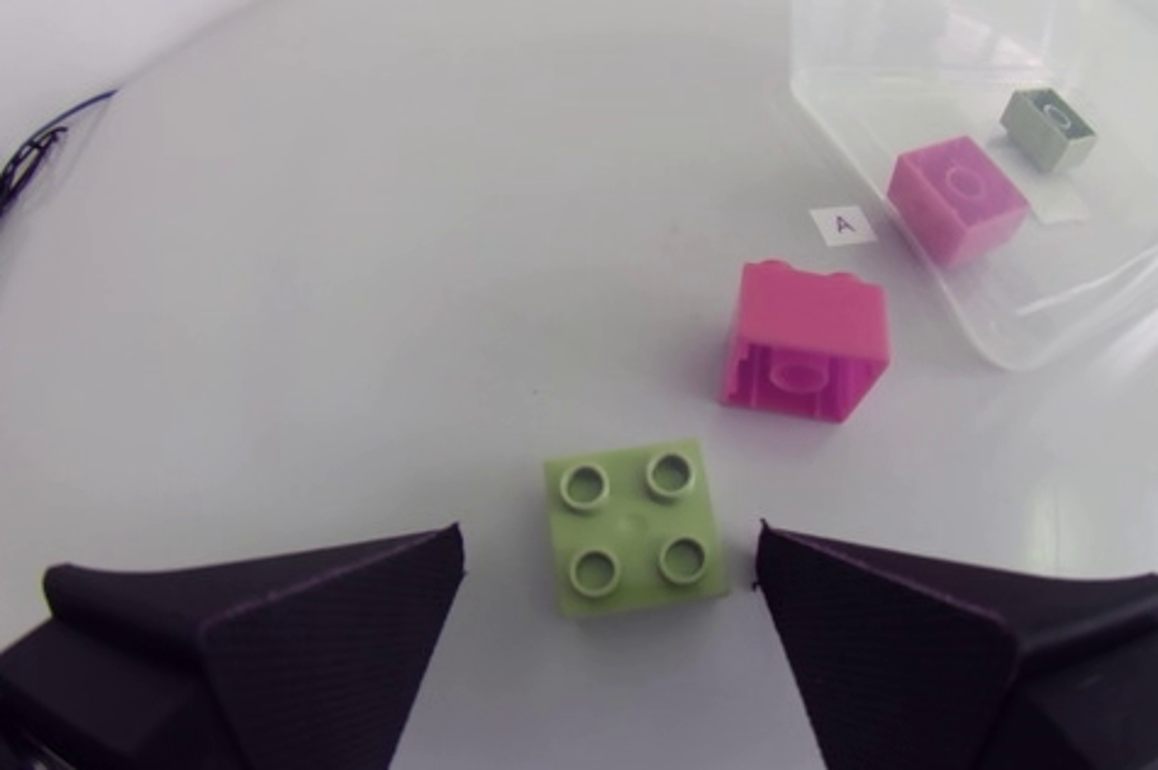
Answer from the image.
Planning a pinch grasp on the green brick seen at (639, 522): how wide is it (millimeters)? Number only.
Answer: 29
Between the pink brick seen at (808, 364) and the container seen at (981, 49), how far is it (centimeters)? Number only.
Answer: 23.2
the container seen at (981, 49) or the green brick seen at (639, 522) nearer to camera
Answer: green brick
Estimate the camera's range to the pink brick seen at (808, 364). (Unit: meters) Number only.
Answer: 0.108
